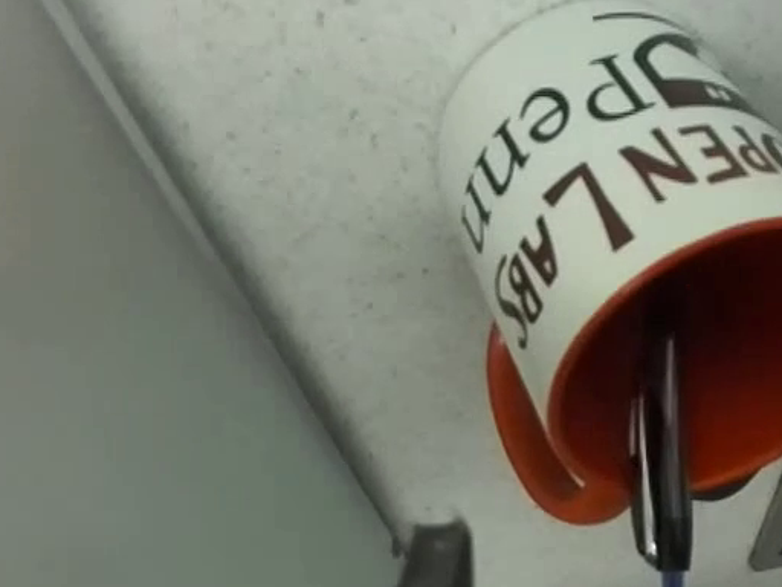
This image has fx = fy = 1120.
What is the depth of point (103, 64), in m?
0.26
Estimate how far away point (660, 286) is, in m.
0.28
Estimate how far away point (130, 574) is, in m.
0.35
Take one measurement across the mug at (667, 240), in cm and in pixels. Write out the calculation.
Real size ≈ 12.4 cm
Opposite edges: (612, 5), (727, 493)
Apparent size = √((727 − 612)² + (493 − 5)²) = 501 px
